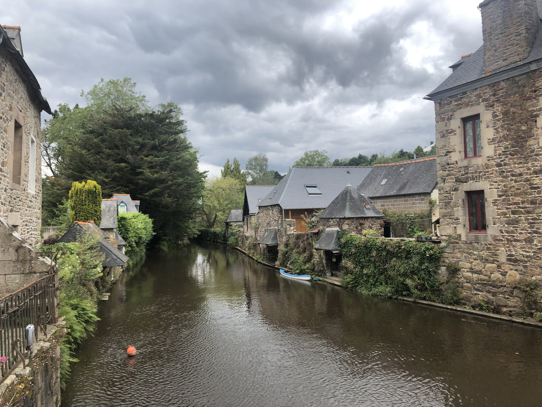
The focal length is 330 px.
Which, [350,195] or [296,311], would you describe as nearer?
[296,311]

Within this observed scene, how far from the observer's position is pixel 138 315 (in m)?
11.6

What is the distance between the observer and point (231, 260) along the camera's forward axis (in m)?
26.3

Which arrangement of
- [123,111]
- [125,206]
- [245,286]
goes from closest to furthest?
[245,286], [125,206], [123,111]

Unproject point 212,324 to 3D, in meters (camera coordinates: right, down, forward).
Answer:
(-1.93, 3.97, 10.67)

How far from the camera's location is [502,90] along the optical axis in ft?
32.4

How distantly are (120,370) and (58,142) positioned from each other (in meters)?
36.3

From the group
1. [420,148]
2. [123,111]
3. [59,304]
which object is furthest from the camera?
[420,148]

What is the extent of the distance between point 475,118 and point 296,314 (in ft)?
29.4

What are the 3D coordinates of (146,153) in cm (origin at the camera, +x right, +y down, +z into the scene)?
(-1211, -486, 3169)

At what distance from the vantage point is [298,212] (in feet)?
78.5

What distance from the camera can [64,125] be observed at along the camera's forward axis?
3653 cm

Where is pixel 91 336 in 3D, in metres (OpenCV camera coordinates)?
(-5.23, 3.87, 9.48)

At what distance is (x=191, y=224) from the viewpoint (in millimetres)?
40906

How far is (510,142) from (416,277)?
17.8ft

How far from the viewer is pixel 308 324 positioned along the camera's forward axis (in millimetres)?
10539

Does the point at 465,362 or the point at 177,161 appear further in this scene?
the point at 177,161

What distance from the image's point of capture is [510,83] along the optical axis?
31.9ft

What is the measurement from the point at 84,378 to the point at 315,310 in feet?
24.4

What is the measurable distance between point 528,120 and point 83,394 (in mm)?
13027

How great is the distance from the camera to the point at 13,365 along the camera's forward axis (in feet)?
13.5

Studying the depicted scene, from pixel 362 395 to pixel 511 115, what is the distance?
29.3 feet

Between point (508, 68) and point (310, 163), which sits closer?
point (508, 68)
